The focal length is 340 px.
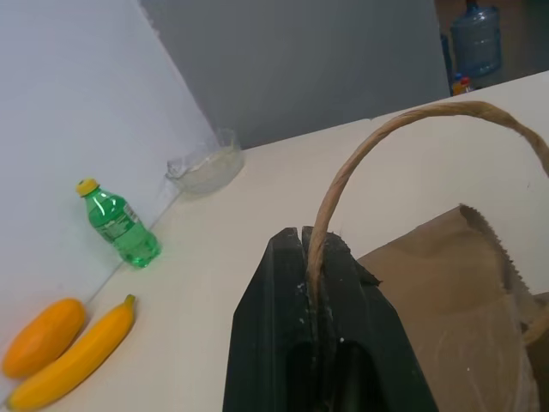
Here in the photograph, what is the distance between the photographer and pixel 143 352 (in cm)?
39.6

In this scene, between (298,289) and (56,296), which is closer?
(298,289)

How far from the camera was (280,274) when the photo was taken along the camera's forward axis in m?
0.069

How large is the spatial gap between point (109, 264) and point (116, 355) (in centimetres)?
20.9

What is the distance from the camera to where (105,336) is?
0.413 meters

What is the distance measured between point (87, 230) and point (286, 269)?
575 millimetres

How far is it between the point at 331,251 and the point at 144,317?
438 mm

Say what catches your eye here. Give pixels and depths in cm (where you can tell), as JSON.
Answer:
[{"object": "glass bowl", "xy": [204, 163]}, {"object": "orange fruit", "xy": [39, 339], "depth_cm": 43.4}, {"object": "banana", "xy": [77, 360], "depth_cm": 39.6}, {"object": "yellow cap", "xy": [87, 186], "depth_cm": 49.2}]

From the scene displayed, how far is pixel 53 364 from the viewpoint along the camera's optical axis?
1.307 feet

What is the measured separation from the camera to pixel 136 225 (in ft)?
1.750

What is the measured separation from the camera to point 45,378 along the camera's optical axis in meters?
0.389

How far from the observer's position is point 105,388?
0.377 metres

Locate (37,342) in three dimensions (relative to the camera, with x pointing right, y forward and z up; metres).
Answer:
(-0.304, 0.432, -0.175)

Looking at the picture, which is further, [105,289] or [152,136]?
[152,136]

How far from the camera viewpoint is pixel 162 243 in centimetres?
59.4

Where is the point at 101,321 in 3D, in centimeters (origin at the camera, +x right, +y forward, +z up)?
(-21.7, 42.5, -14.5)

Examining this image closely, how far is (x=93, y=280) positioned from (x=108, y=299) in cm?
5.5

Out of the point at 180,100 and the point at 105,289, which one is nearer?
the point at 105,289
